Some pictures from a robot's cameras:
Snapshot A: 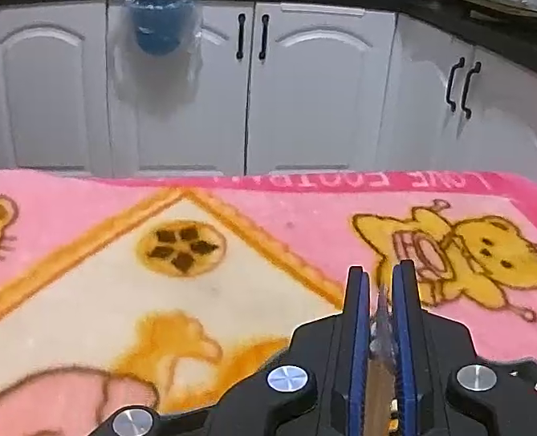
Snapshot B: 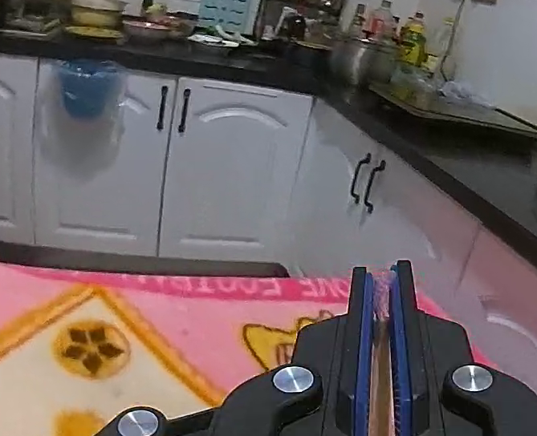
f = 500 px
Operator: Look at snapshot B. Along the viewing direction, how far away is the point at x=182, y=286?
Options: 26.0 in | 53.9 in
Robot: 26.0 in
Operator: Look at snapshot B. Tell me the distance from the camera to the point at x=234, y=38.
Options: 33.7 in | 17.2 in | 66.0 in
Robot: 66.0 in
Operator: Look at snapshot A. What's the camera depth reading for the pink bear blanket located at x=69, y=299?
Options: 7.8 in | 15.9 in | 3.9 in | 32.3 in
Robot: 15.9 in
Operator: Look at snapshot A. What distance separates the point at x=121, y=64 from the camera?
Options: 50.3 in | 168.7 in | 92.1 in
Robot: 50.3 in
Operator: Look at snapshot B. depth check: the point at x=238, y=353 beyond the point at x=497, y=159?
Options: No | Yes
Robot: No
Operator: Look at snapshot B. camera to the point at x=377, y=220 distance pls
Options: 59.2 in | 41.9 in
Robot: 41.9 in
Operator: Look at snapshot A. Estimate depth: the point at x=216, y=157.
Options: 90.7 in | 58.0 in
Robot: 58.0 in
